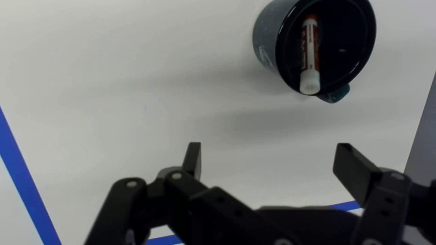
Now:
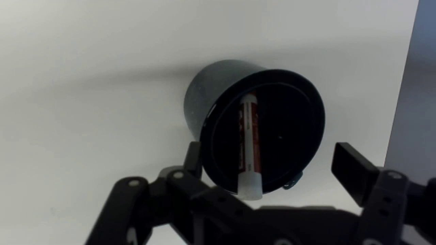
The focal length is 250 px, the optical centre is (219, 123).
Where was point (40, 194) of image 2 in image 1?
[140, 94]
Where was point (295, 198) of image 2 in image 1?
[335, 134]
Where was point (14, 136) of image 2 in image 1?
[130, 43]
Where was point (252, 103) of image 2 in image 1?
[314, 25]
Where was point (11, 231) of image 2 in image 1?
[116, 121]
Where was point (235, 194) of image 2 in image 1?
[296, 90]
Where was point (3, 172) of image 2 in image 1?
[118, 72]
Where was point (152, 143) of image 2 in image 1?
[224, 63]
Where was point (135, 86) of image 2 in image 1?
[218, 12]
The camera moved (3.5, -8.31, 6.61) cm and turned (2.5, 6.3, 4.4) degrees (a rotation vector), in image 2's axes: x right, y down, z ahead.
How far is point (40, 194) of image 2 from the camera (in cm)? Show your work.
Same point in image 1: (140, 94)
Lens distortion: small
Corrected for the turn = (140, 94) rotated by (-2.5, -6.3, -4.4) degrees = (107, 111)
Parallax in y = 111 - 194 = -83 px
Pixels from centre = 111 - 123 = -12 px
Depth = (focal length * move down - pixels from centre * move ahead) / parallax = (250 * (-8.31) - (-12) * 6.61) / (-83) = (-2077.5 - (-79.32)) / (-83) = -1998.18 / (-83) = 24.1 cm
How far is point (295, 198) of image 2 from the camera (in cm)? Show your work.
Same point in image 1: (335, 134)
Lens distortion: small
Corrected for the turn = (335, 134) rotated by (-2.5, -6.3, -4.4) degrees = (304, 137)
Parallax in y = 137 - 198 = -61 px
Pixels from centre = 137 - 123 = 14 px
Depth = (focal length * move down - pixels from centre * move ahead) / parallax = (250 * (-8.31) - 14 * 6.61) / (-61) = (-2077.5 - 92.54) / (-61) = -2170.04 / (-61) = 35.6 cm
